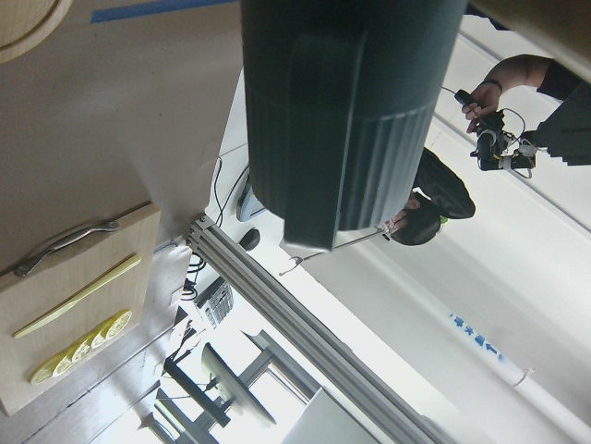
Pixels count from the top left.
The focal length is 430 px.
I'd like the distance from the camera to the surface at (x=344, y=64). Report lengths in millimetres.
118 millimetres
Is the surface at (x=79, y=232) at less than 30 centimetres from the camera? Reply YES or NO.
NO
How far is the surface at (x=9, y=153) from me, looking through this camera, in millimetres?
343 millimetres
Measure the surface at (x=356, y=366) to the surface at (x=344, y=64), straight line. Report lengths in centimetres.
57.7 centimetres
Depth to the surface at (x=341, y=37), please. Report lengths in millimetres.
118 millimetres
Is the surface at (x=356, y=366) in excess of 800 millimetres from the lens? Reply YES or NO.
NO
